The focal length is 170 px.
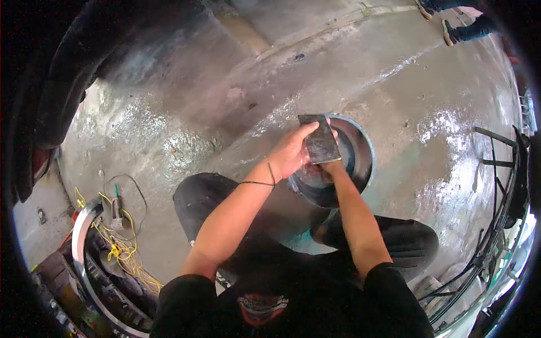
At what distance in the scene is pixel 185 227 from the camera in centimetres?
35.2

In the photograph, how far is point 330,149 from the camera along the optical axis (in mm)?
360

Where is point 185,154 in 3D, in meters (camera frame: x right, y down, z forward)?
(-0.398, -0.088, 0.648)

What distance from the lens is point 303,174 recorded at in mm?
602

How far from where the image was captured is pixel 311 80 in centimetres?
60.5

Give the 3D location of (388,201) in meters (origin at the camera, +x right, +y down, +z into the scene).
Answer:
(0.574, 0.139, 0.785)

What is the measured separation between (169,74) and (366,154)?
2.832 ft

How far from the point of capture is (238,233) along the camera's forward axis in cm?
32.4

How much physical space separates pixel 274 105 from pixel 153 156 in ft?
1.958

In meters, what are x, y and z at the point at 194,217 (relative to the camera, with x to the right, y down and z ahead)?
(-0.190, 0.092, 0.344)

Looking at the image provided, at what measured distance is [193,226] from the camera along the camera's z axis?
0.347m

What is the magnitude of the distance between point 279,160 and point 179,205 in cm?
25.1

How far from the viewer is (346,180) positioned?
0.458 metres

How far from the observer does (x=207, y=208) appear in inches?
13.62

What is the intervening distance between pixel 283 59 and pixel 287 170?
0.518 meters

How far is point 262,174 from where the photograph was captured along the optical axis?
1.142 feet
